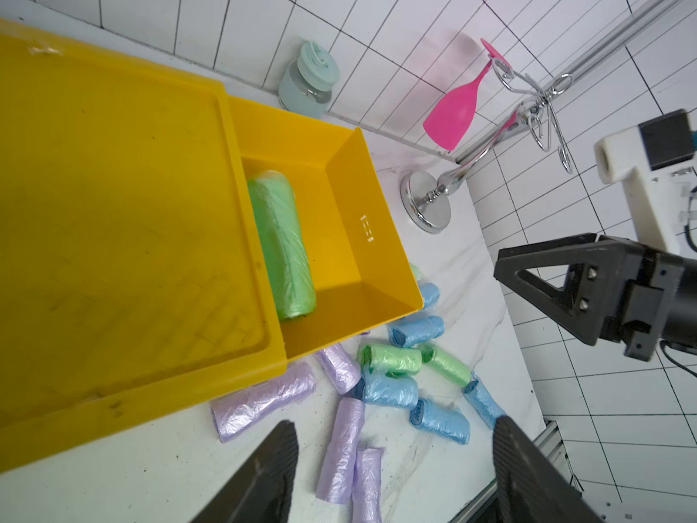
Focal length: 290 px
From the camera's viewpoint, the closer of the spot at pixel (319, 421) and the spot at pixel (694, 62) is the spot at pixel (319, 421).
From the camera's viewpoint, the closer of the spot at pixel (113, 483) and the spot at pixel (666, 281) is the spot at pixel (666, 281).
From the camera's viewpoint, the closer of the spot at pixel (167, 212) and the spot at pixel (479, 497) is the spot at pixel (167, 212).
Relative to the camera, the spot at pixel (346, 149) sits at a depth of 31.7 centimetres.
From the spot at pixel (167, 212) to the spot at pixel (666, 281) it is 28.7 centimetres.
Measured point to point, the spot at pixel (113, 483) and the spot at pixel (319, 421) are 19.7 centimetres apart.
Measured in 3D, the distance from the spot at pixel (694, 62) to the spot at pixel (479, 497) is 85.2 centimetres.
